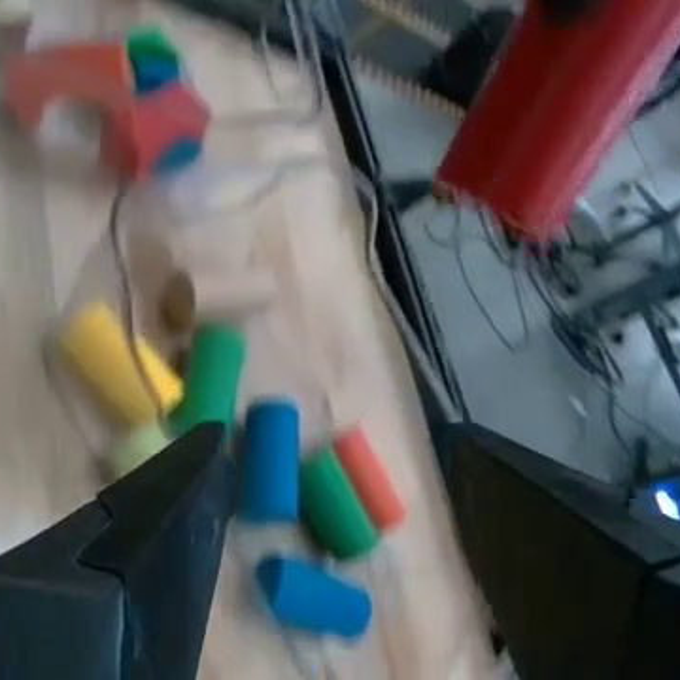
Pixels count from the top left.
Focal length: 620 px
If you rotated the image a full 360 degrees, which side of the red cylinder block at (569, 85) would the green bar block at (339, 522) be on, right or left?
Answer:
Left.
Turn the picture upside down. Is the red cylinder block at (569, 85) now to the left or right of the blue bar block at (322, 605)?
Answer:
Left.
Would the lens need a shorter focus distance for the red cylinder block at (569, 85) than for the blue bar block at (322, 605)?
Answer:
Yes.
